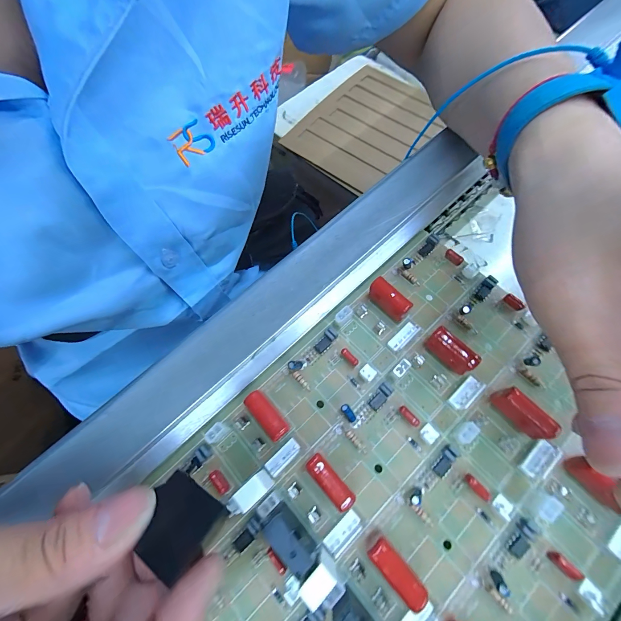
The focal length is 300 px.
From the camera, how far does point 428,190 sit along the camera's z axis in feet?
0.69

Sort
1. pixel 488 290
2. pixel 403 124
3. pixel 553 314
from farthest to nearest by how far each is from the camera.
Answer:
pixel 403 124 → pixel 488 290 → pixel 553 314

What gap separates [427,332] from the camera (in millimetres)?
183

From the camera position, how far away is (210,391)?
17.0 centimetres

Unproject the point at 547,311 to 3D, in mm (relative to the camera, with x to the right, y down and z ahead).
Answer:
(80, 0, 103)

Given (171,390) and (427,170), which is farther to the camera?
(427,170)

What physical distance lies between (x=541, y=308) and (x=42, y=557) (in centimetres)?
17.1

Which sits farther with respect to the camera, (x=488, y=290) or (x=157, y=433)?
(x=488, y=290)

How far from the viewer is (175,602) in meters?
0.09

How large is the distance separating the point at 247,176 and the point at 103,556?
19.7 centimetres

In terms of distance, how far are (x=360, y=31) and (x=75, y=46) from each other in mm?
191

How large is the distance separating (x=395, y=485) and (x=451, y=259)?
13.9 cm

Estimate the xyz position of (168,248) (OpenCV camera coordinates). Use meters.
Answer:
(-0.091, -0.040, 0.196)

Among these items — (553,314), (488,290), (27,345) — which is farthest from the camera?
(27,345)

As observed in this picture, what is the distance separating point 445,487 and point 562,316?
104mm

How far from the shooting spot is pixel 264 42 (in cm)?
16.1

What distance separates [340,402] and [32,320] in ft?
0.56

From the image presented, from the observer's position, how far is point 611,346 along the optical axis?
93mm

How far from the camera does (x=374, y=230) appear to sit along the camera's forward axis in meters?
0.20

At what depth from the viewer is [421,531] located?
14.8 centimetres

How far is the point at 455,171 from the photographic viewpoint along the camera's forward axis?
0.21m

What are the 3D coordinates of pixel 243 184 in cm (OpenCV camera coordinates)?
(-4.4, -8.4, 20.3)

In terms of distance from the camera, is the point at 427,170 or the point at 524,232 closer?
the point at 524,232
